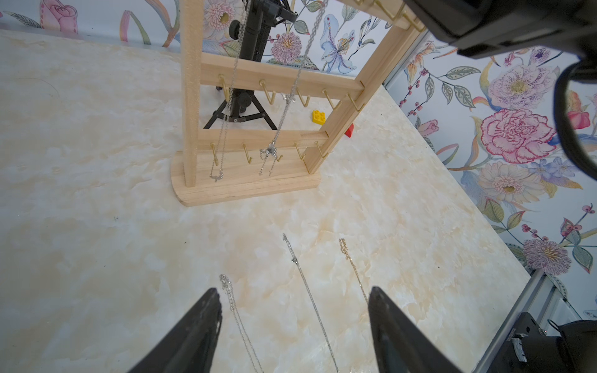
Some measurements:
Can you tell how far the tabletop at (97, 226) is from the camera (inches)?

Approximately 9.5in

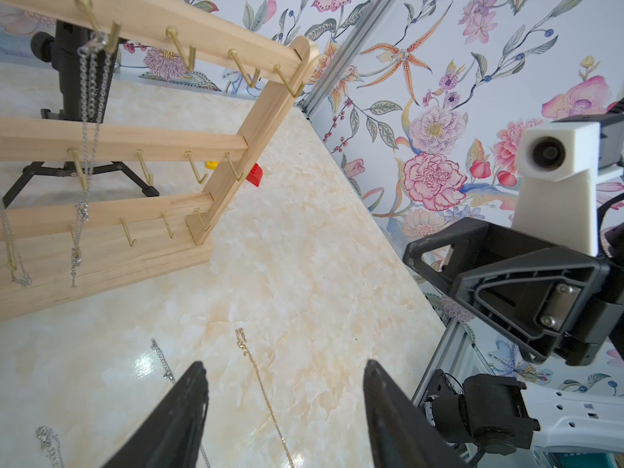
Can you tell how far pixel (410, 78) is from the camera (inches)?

Approximately 27.6in

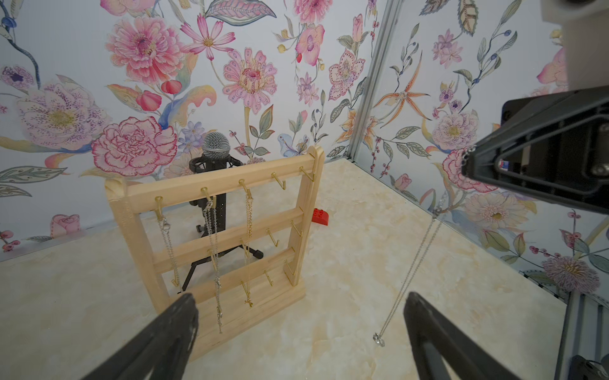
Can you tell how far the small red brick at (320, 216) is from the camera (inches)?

Approximately 22.8in

